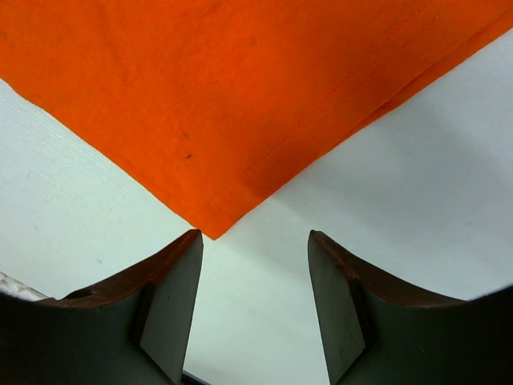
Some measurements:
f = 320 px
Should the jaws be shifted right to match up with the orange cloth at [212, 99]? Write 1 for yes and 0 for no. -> 0
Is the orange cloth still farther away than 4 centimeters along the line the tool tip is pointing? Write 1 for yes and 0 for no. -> 1
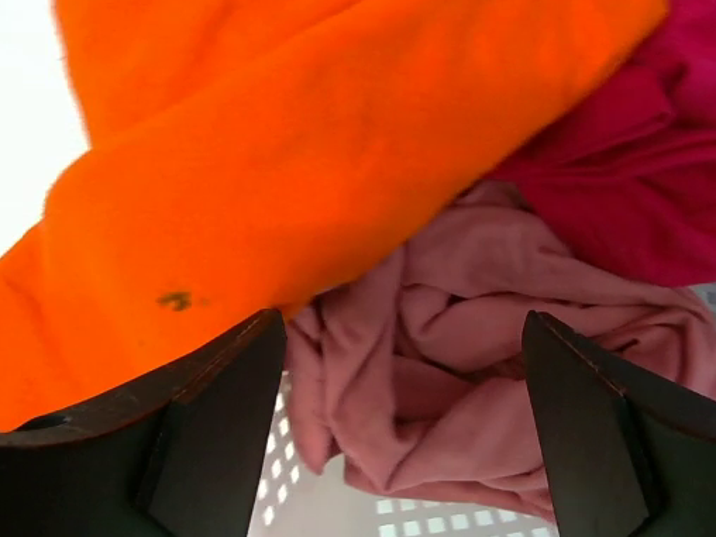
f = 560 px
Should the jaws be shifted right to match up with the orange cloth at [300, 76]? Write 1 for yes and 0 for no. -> 0
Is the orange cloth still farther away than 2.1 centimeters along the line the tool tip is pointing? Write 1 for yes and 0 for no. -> 1
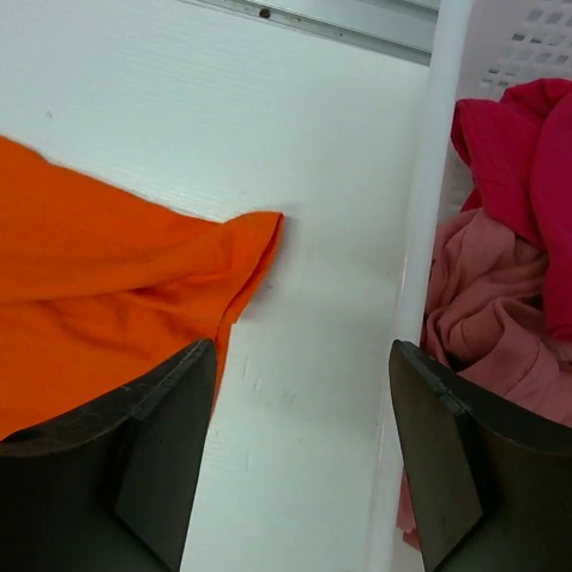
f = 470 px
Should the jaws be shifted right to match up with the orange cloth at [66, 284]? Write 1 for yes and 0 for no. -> 0
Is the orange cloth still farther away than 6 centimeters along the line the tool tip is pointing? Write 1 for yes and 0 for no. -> 1
